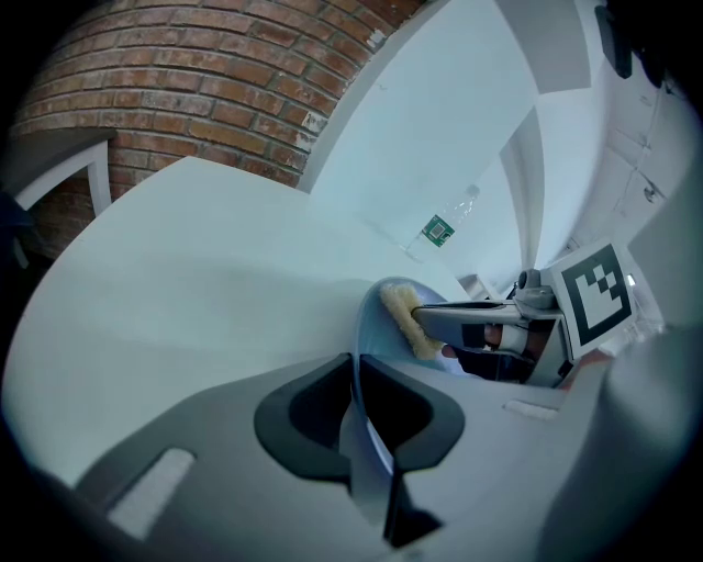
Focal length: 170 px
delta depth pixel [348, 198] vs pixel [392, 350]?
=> 20.7 centimeters
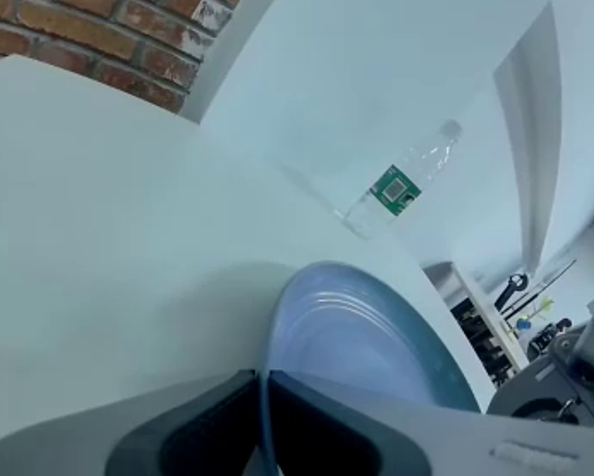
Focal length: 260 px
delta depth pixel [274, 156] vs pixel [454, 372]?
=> 19.0 centimeters
